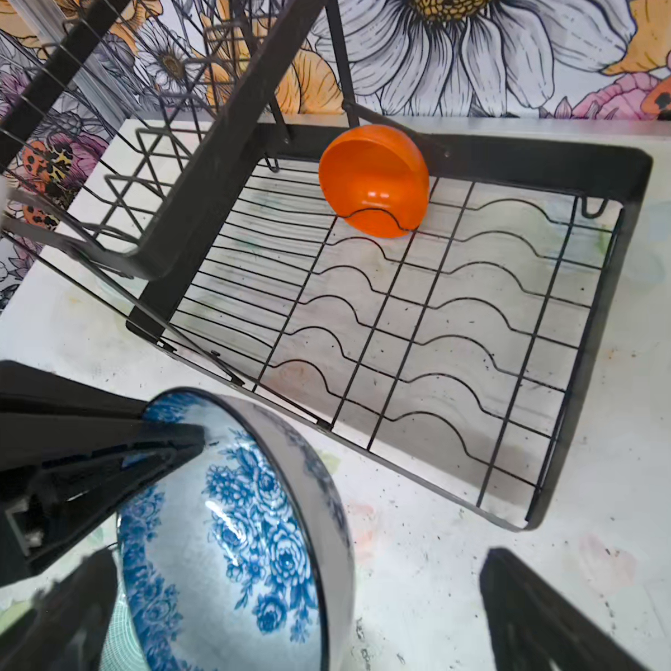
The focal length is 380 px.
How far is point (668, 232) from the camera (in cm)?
32.1
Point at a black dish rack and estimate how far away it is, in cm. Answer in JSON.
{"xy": [424, 341], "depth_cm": 34.1}
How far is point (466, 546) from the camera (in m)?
0.292
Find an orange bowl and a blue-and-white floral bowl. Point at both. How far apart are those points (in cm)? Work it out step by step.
Orange bowl: pixel (372, 169), depth ≈ 37.2 cm
Blue-and-white floral bowl: pixel (237, 557), depth ≈ 17.6 cm
Difference across the image ≈ 28.0 cm
Depth difference = 37.2 − 17.6 = 19.6 cm
Straight-line distance = √(difference across the image² + depth difference²) = √(28.0² + 19.6²) = 34.2 cm
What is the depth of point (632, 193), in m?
0.301
